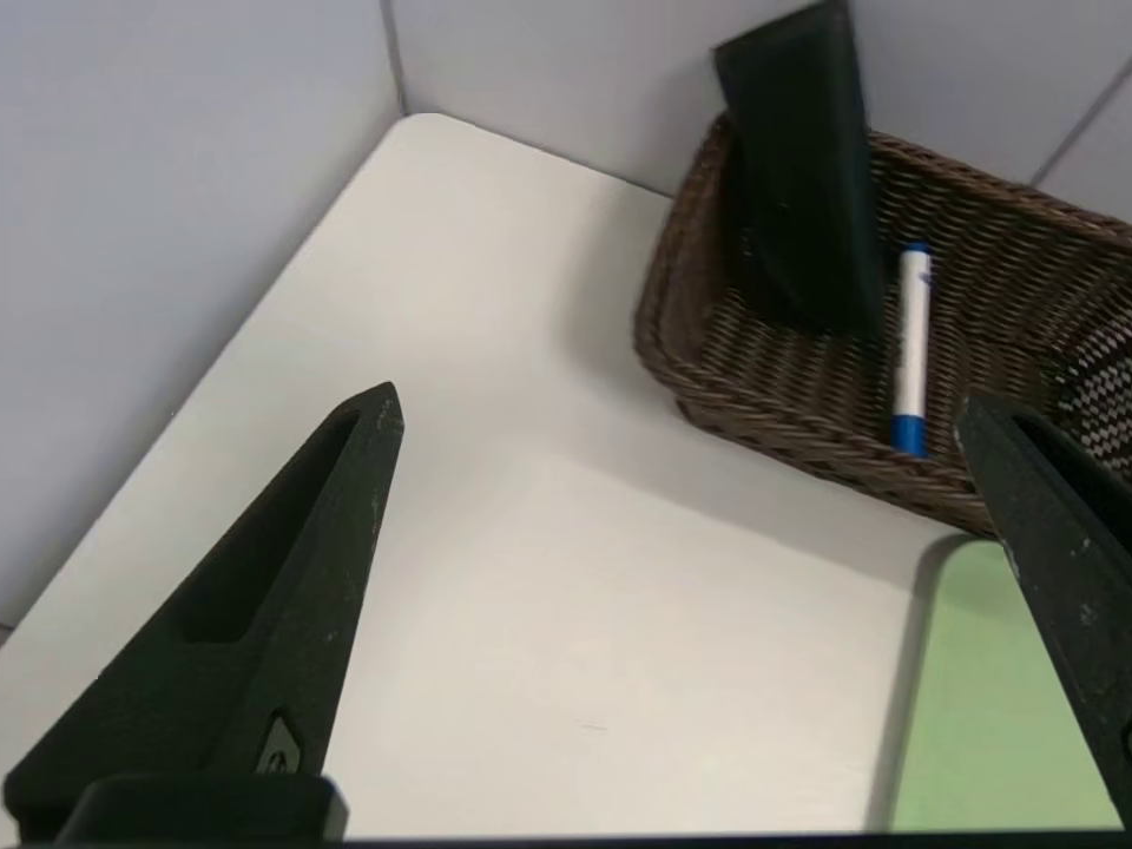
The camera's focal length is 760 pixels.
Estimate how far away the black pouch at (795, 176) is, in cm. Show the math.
True span ~ 6.5 cm
Opposite edges: (743, 184), (870, 166)
Apparent span = sqrt((870 - 743)**2 + (184 - 166)**2) = 128 px
Depth = focal length * true span / apparent span = 760 * 6.5 / 128 = 38.6 cm
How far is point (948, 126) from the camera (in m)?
0.415
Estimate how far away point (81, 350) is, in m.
0.353
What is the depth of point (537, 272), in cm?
49.3
